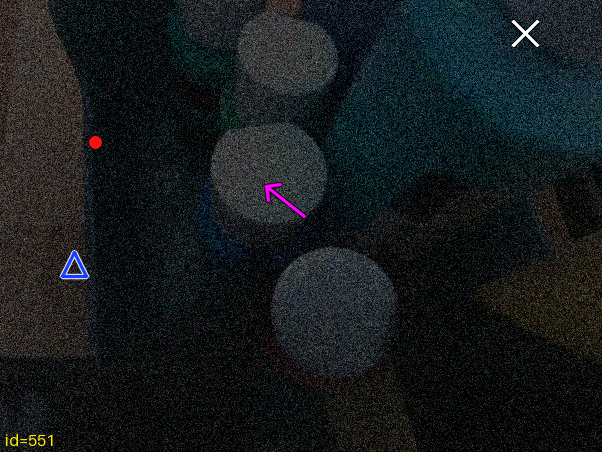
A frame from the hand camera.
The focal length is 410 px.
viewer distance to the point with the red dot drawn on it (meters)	0.133
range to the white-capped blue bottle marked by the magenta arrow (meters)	0.094
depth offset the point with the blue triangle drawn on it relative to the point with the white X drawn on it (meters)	0.107
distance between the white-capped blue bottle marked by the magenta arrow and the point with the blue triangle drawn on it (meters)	0.120
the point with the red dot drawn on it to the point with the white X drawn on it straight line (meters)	0.124
